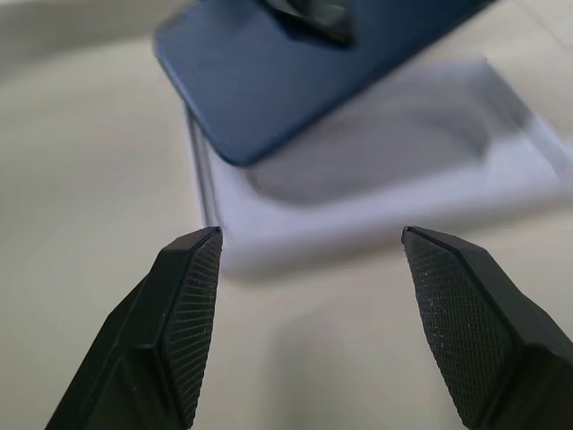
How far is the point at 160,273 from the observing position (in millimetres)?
69

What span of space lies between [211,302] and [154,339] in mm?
30

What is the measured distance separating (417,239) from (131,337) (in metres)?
0.073

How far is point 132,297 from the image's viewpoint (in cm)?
6.5

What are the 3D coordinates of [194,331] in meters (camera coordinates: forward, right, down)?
(0.072, -0.018, 0.024)

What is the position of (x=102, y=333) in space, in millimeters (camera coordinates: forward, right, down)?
(60, -31, 20)

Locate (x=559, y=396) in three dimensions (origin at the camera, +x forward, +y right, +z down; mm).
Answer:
(55, 44, 29)

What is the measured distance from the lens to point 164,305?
6.3cm

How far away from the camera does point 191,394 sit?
0.227ft

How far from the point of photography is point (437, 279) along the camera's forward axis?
0.082 m

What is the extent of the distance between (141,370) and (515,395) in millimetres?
62

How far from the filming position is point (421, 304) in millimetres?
92

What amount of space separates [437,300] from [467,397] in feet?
0.068

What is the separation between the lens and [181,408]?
0.064 metres

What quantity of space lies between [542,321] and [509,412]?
0.017 metres

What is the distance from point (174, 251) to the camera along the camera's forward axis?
0.246 ft

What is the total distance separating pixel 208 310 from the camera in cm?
8.2
